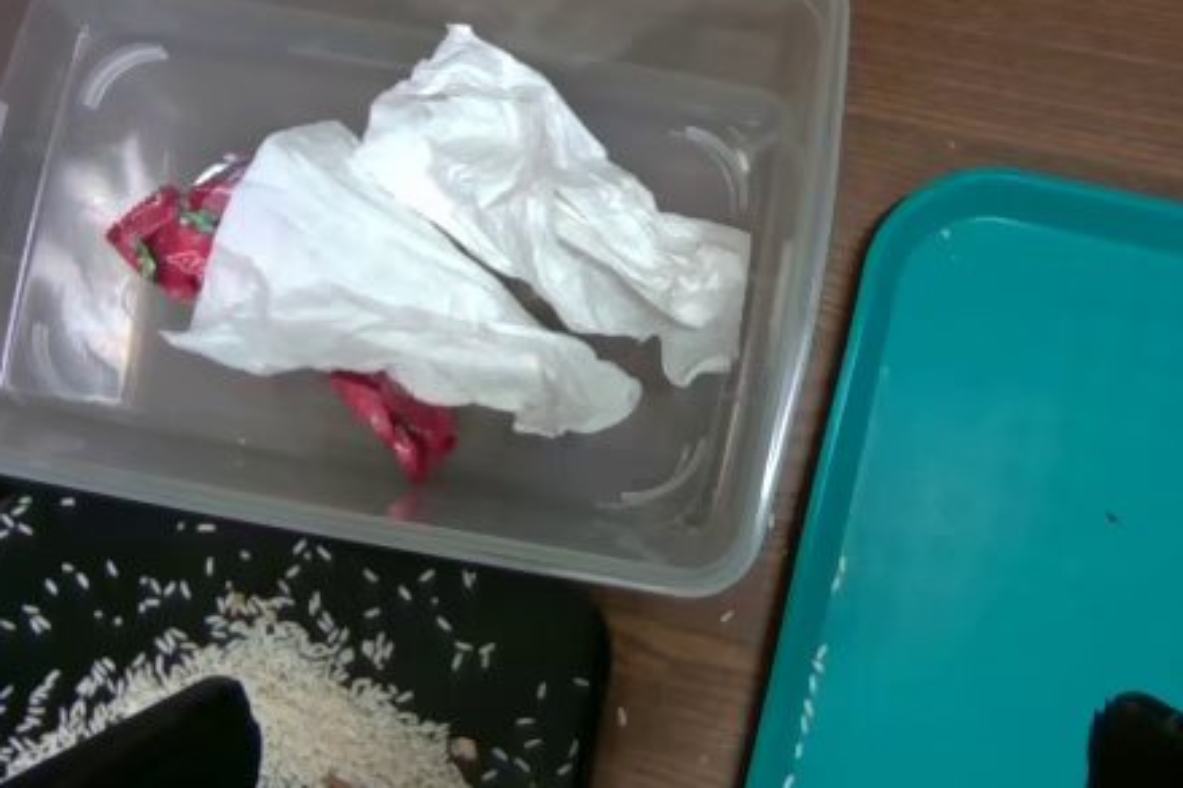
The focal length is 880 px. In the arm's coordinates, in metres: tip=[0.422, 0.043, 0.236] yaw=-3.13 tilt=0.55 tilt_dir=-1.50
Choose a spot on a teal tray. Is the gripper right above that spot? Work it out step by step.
Teal tray: at (1173, 493)
Going straight down, the gripper lands at: (690, 596)
Gap right in the picture ≈ 0.178 m
Gap up in the picture ≈ 0.030 m
Picture right, in the arm's axes = (cos(yaw), sin(yaw)) = (cos(-3.13), sin(-3.13)) = (-1.000, -0.012)
Picture up, in the arm's axes = (-sin(yaw), cos(yaw)) = (0.012, -1.000)
Move = gap right · picture right + gap up · picture up = 0.178 · (-1.000, -0.012) + 0.030 · (0.012, -1.000) = (-0.178, -0.032) m
Goal = tip + move = (0.422, 0.043) + (-0.178, -0.032) = (0.244, 0.011) m
Length of the move = √((-0.178)² + (-0.032)²) = 0.181 m
Lined up (within 0.02 m)? 0.181 ≥ 0.02, so no
